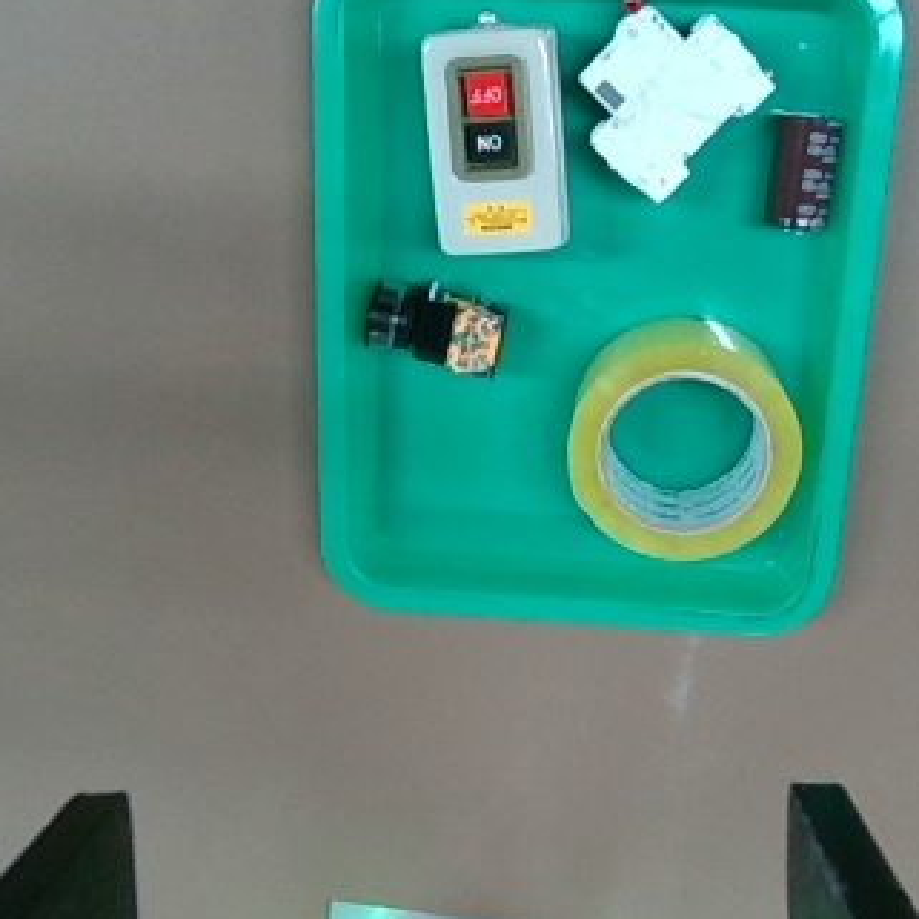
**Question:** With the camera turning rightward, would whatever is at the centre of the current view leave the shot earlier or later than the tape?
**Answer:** earlier

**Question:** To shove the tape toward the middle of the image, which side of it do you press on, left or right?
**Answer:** right

